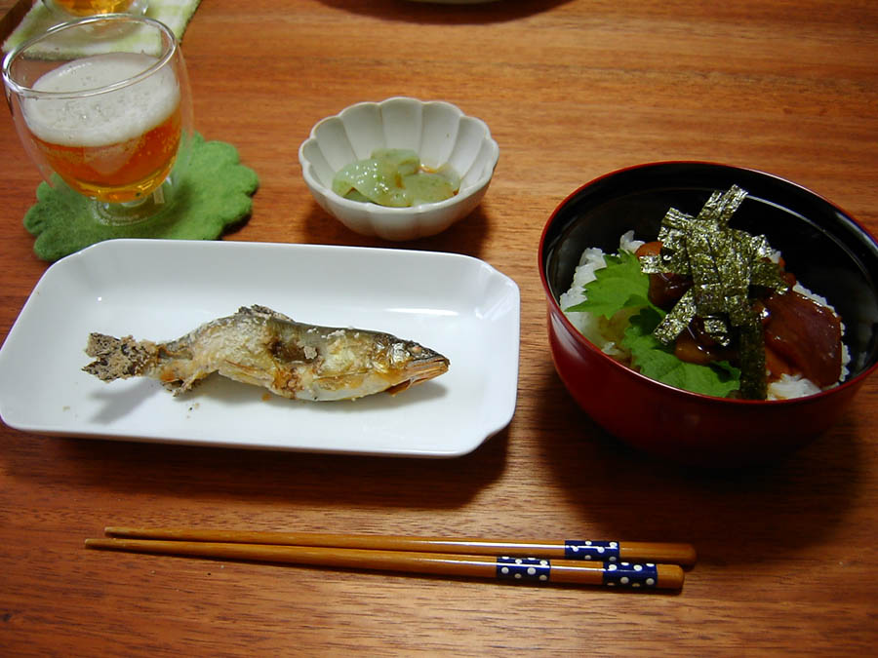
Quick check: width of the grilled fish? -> 3 cm.
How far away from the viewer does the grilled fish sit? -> 38 cm.
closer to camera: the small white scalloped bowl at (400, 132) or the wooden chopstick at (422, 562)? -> The wooden chopstick.
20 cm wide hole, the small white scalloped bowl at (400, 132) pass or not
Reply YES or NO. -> YES.
